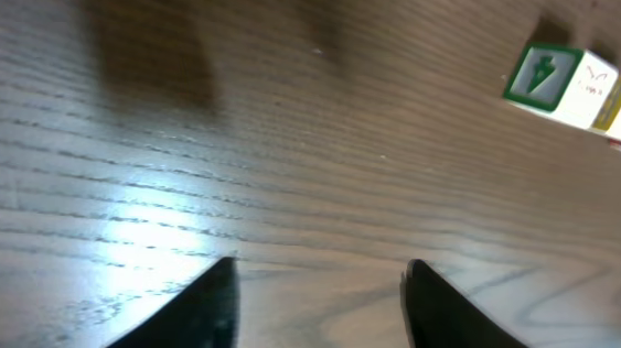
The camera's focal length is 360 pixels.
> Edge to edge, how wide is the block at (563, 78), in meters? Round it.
0.04 m
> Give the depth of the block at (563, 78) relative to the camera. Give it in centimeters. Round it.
15 cm
